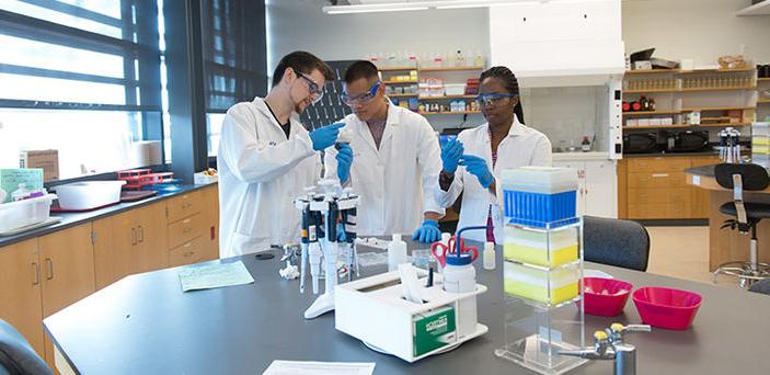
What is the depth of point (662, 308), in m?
1.300
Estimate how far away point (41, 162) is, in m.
3.447
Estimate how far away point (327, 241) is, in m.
1.612
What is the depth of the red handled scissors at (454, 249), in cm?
143.0
